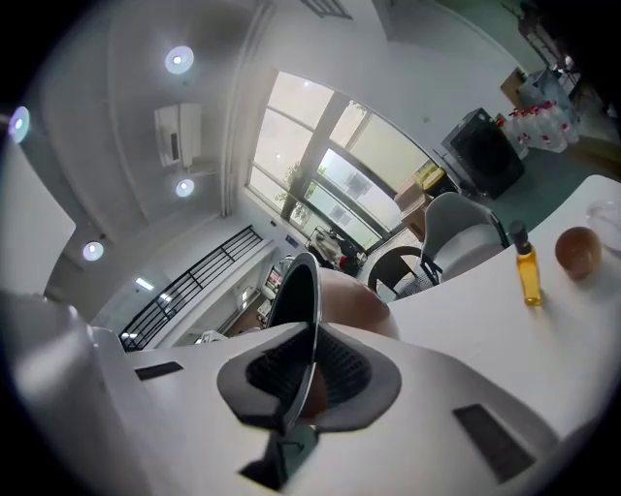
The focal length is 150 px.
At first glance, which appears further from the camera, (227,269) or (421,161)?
(227,269)

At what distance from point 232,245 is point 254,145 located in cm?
384.7

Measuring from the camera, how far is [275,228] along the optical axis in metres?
5.536

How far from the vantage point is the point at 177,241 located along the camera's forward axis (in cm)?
465.9

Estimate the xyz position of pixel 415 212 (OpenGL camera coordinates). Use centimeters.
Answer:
(166.1, 65.6, -209.0)

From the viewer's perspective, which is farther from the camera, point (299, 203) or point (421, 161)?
point (299, 203)

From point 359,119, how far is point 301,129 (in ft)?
4.956

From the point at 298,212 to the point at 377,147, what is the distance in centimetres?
311.4

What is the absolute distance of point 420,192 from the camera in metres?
2.169

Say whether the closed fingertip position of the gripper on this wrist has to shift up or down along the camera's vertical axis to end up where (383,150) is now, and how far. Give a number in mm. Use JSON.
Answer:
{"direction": "up", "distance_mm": 2215}

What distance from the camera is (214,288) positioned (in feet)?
14.897

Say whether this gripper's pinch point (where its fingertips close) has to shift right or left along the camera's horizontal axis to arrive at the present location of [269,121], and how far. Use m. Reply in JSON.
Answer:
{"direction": "left", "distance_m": 1.286}

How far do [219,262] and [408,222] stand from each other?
237.03 inches

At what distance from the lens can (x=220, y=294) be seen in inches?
181.45

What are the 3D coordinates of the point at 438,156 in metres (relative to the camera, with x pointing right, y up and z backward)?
(2.038, 1.585, -1.738)

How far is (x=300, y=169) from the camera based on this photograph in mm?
3829

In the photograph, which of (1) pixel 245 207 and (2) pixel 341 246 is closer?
(2) pixel 341 246

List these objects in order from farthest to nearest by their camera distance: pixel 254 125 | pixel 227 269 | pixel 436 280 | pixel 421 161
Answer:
pixel 227 269 → pixel 254 125 → pixel 421 161 → pixel 436 280

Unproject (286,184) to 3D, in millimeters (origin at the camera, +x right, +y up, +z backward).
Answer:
(-869, 2207, -4483)

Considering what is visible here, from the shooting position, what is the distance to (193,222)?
5.249 m

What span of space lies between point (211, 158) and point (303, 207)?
397.6 centimetres

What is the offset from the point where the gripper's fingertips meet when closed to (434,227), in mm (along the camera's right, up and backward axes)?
(903, 245, -810)

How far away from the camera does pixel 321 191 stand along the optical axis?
3967 millimetres

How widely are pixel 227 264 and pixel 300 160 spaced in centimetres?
448.0

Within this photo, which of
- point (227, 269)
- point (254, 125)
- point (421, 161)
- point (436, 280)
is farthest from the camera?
point (227, 269)

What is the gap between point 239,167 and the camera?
4487 millimetres

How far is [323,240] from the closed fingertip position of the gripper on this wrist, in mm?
4260
